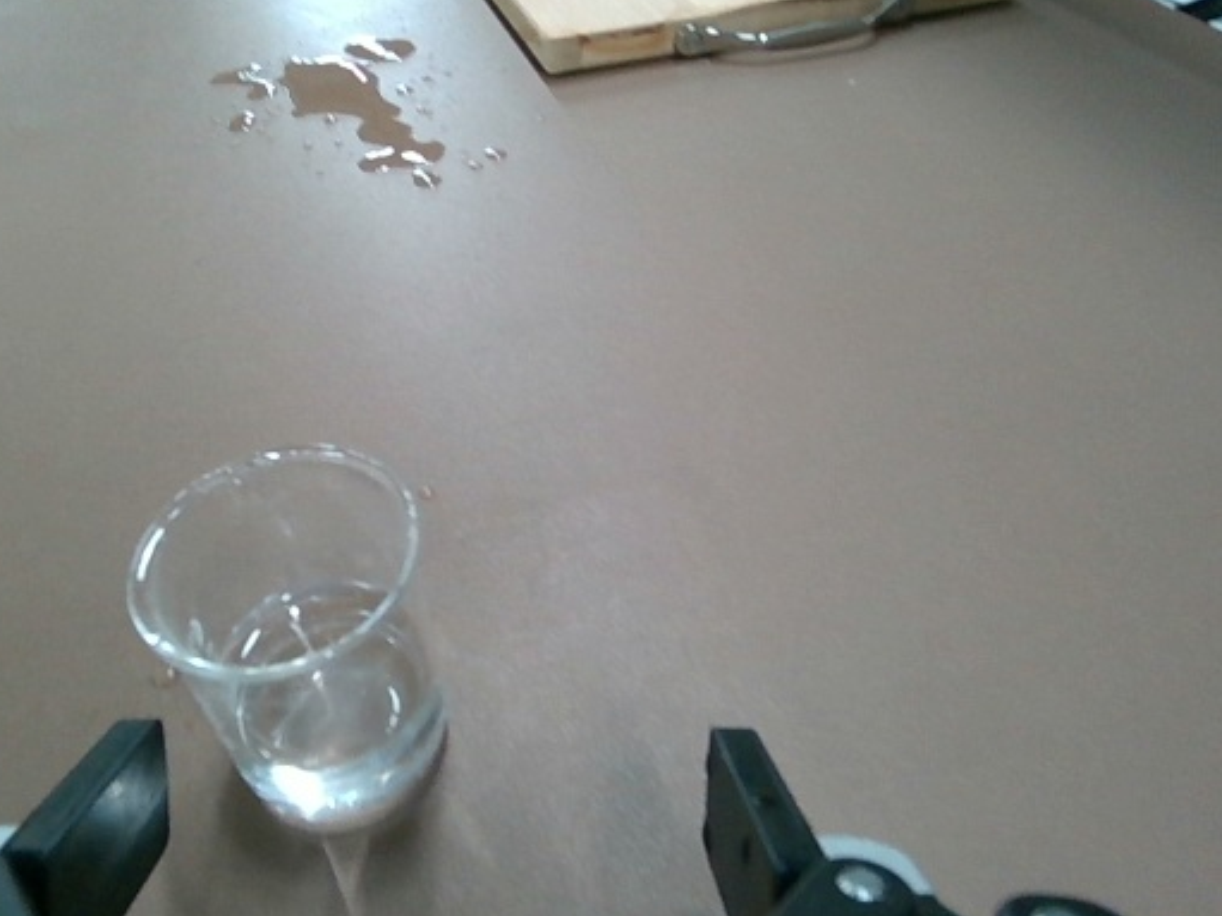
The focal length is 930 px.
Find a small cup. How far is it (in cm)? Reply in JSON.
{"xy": [269, 582], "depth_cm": 20.9}
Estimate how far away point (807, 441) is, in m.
0.244
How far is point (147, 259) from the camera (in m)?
0.329
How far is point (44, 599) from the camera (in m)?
0.223
